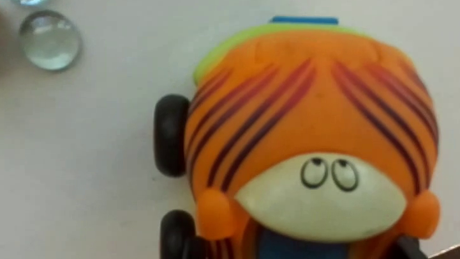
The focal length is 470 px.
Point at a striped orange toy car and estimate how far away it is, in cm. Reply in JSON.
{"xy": [317, 204], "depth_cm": 12.3}
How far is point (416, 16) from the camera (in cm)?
19.2
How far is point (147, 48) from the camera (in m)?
0.179
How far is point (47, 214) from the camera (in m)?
0.197
